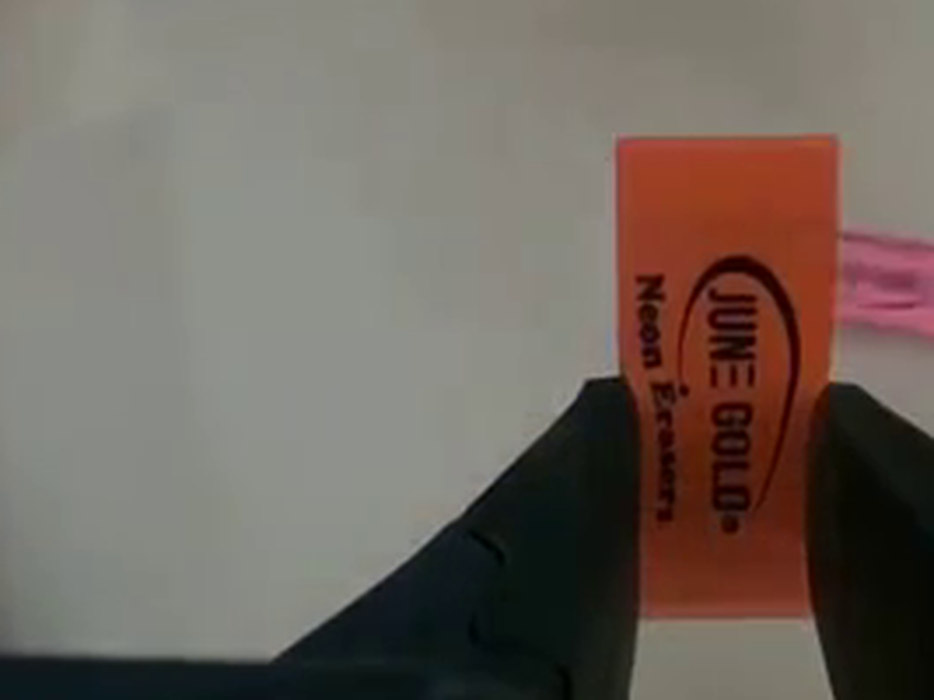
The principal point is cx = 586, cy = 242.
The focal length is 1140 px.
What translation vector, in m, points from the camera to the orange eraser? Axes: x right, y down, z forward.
[0.012, 0.012, 0.102]
